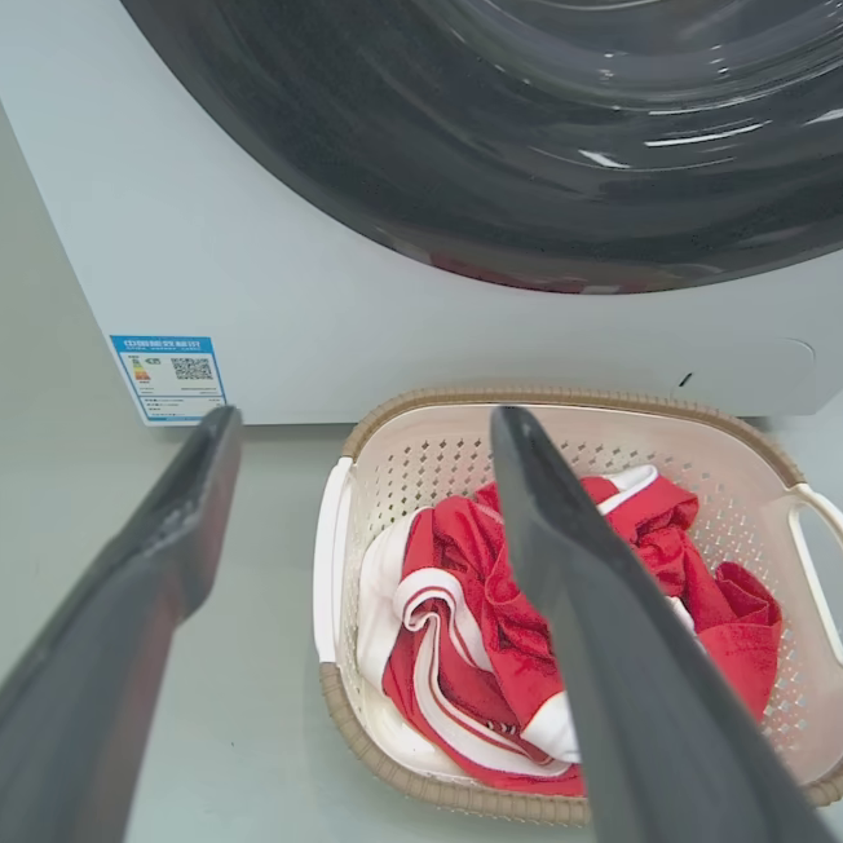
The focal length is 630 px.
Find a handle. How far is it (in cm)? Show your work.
Pixel: (335, 502)
Edges: (320, 659), (338, 461)
Size in the image = √((338 − 320)² + (659 − 461)²) = 199 px
Actual size ≈ 11.3 cm
Depth = focal length × actual size ÷ size in the image = 630 × 11.3 ÷ 199 = 35.8 cm
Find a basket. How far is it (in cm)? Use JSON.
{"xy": [415, 459], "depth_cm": 45.5}
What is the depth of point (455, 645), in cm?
41.8
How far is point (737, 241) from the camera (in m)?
0.35
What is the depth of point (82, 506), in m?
0.53
